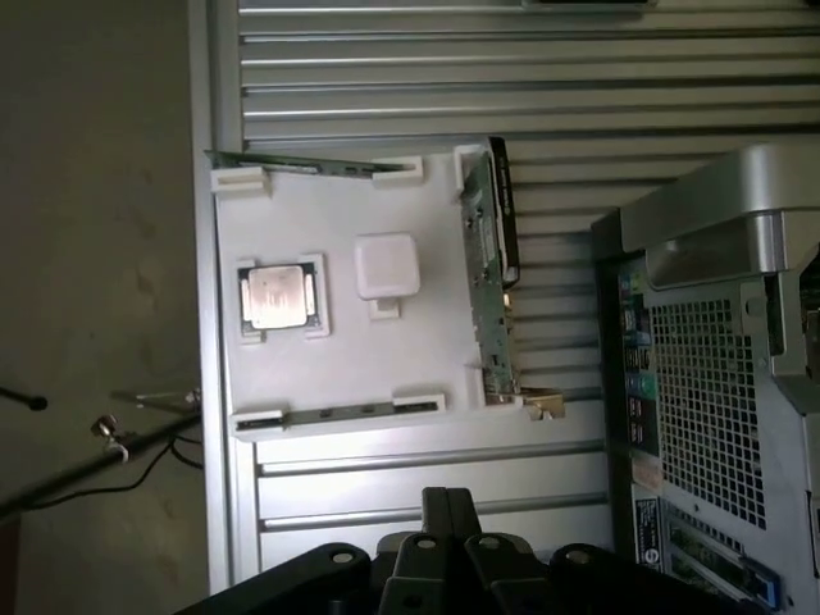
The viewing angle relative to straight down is 4°.
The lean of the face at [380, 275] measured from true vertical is 89°.
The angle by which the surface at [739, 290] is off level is 89°.
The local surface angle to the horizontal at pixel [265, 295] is 1°.
